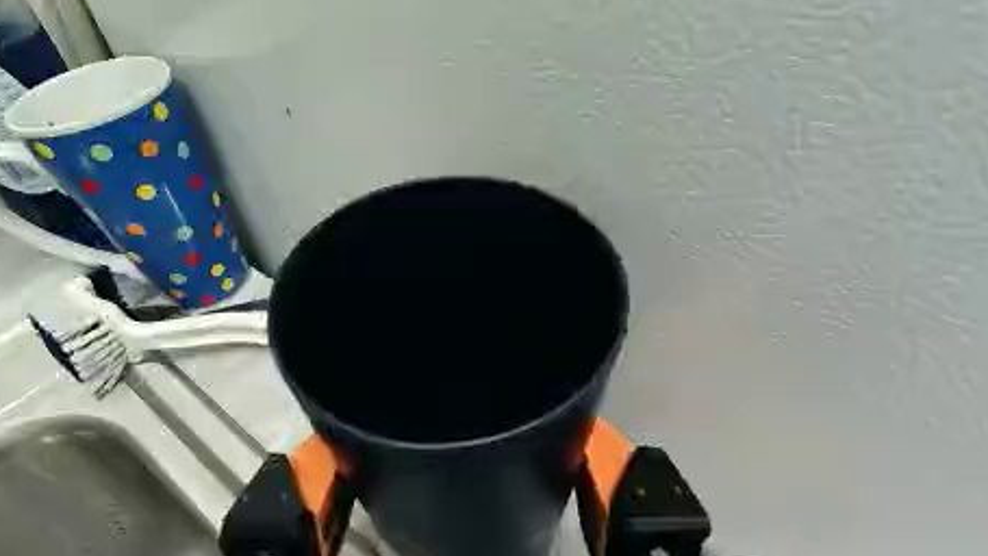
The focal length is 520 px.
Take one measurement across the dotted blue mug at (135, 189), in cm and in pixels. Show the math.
Physical size ≈ 12.5 cm
Edge pixels: (16, 234), (207, 163)
Size in the image = √((207 − 16)² + (234 − 163)²) = 204 px
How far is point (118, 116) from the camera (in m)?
0.265
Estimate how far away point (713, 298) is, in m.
0.152
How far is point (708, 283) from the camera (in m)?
0.150
